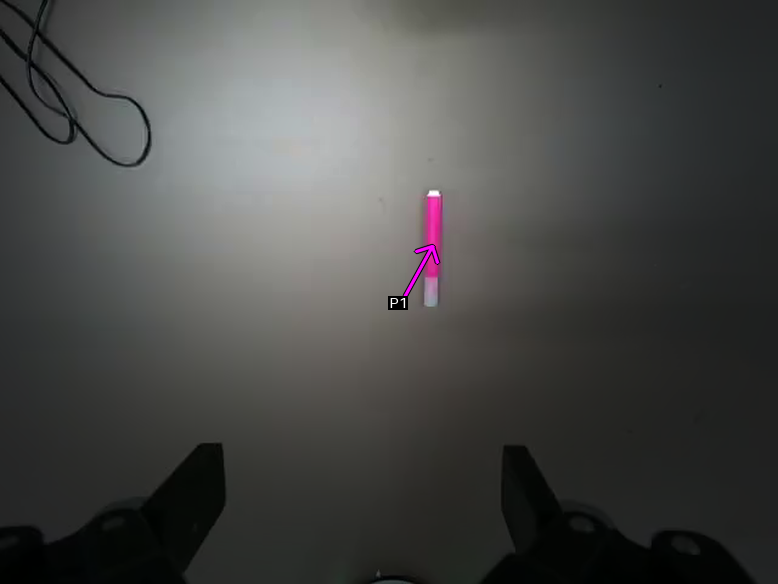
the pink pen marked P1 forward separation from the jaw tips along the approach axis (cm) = 40
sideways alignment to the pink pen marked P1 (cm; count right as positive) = 5
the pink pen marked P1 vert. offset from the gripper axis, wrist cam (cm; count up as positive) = 6
